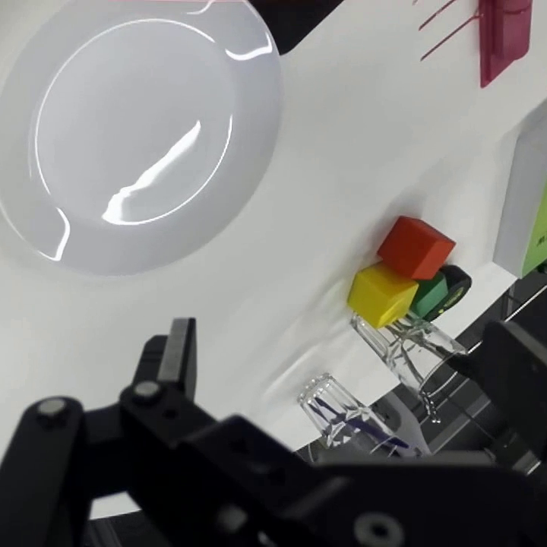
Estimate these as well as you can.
For the red cube @ (415, 249), the stationary target, which direction must the larger white plate @ (138, 109) be moved horizontally in the image? right
Would the red cube @ (415, 249) be narrow enough for fingers opened to 3 cm? Return a boolean. false
With respect to the camera, is the red cube @ (415, 249) moved farther or closer when it's brought to the larger white plate @ (138, 109)? closer
Should the larger white plate @ (138, 109) go down or up in the frame in order to reach the red cube @ (415, 249)? down
